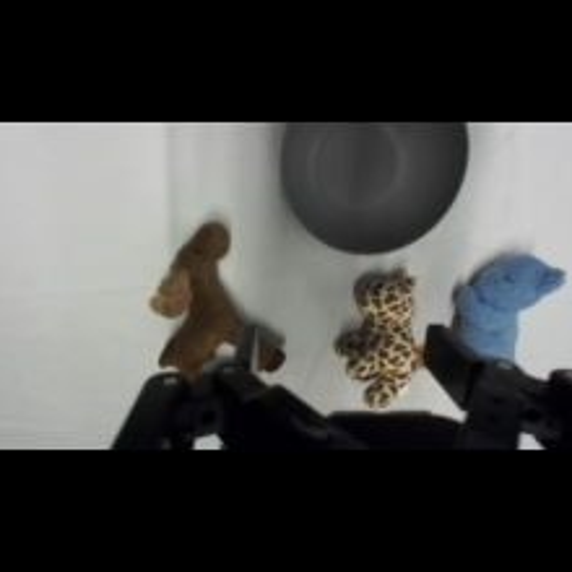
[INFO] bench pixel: Not found
[INFO] Euclidean distance the point at (549, 170) to the point at (393, 375) (cm): 29
[INFO] the point at (422, 214) to the point at (354, 269) straight line (cm): 10
[INFO] bowl in view: Yes
[INFO] the tan spotted plush toy observed depth (cm): 36
